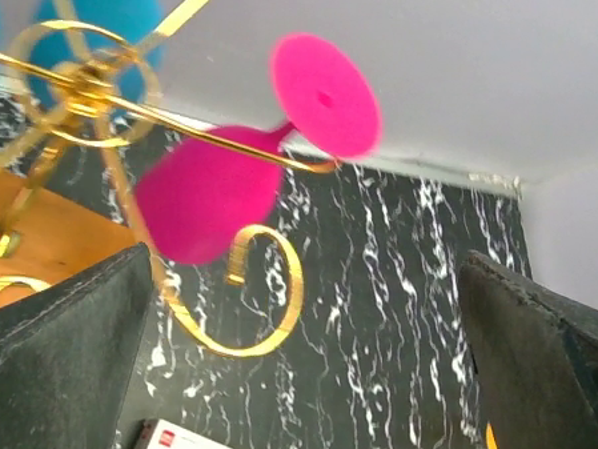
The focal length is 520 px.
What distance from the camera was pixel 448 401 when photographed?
72.0cm

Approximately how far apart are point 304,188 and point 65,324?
1.927 ft

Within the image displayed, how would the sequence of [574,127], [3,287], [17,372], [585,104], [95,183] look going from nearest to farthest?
1. [17,372]
2. [3,287]
3. [95,183]
4. [585,104]
5. [574,127]

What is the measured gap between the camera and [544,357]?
93mm

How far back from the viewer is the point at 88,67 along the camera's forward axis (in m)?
0.211

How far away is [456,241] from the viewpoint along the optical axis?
824 millimetres

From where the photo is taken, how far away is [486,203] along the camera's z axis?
0.903 m

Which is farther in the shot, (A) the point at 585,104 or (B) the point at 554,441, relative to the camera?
(A) the point at 585,104

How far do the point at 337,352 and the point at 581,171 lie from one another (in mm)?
597

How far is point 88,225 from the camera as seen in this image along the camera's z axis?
493mm

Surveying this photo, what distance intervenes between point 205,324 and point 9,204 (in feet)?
0.722

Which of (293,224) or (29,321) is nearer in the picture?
(29,321)

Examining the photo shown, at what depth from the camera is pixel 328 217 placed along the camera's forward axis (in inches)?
27.16

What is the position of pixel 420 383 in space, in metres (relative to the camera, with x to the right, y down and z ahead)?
(0.161, 0.209, 0.700)

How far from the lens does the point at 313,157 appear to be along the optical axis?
705mm

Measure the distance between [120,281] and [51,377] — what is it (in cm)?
3.5

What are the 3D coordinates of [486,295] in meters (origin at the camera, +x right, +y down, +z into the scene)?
(0.044, 0.017, 0.123)
